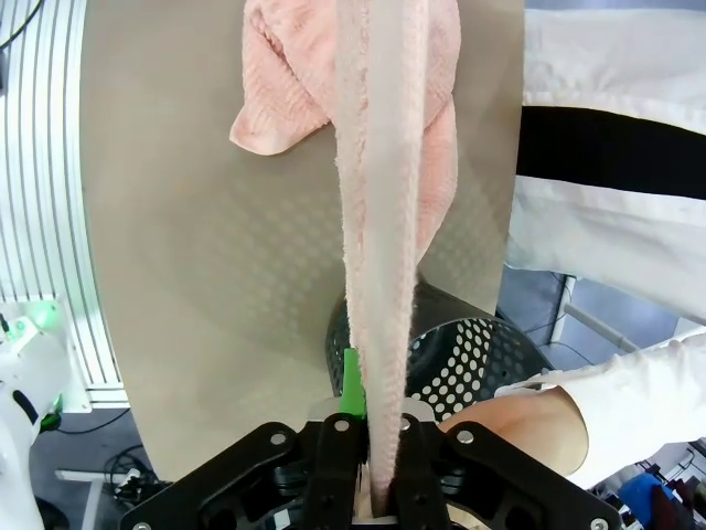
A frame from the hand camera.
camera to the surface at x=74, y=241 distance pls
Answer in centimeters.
About 54.3 cm.
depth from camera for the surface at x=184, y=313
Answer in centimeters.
Its depth is about 49.7 cm.
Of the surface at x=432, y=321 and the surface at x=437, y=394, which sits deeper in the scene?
The more distant is the surface at x=437, y=394.
